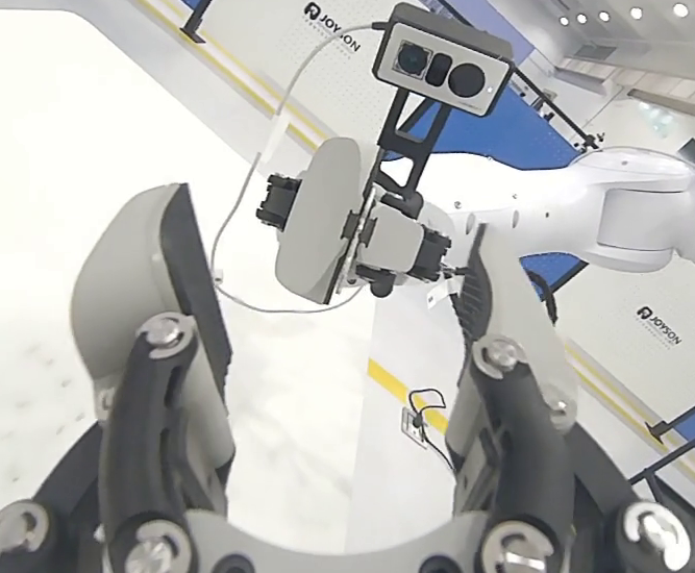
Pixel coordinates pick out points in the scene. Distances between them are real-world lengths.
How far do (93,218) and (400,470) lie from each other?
1.50 meters

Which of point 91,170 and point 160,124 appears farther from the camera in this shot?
point 160,124

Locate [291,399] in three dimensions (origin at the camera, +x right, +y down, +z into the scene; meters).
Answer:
(-0.052, 0.104, 0.474)

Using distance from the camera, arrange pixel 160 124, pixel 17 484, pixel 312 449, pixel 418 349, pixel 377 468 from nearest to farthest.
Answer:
pixel 17 484 < pixel 312 449 < pixel 160 124 < pixel 377 468 < pixel 418 349

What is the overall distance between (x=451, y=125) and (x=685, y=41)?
5.88 m

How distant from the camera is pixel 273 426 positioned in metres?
0.43

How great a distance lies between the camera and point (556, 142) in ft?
9.59

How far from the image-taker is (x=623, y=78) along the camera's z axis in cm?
677.2

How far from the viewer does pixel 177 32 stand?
279.0 cm

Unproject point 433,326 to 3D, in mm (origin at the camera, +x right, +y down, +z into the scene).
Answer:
(461, 210, 2688)

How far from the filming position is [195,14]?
9.154 ft

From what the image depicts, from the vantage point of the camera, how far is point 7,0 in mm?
1785

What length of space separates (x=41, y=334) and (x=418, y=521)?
1526 mm

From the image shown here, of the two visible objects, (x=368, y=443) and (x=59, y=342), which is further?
(x=368, y=443)

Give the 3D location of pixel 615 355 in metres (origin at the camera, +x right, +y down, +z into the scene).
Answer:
(1.965, 0.509, 3.682)

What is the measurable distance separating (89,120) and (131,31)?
2.33 meters

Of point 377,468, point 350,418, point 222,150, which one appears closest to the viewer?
point 350,418

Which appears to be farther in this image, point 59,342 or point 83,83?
point 83,83

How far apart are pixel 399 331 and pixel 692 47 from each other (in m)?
7.00

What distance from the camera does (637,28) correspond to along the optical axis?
681.0 centimetres

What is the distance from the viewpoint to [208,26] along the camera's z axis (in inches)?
111.62

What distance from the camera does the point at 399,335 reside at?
233.2 centimetres

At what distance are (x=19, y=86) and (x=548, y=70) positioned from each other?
786.9cm
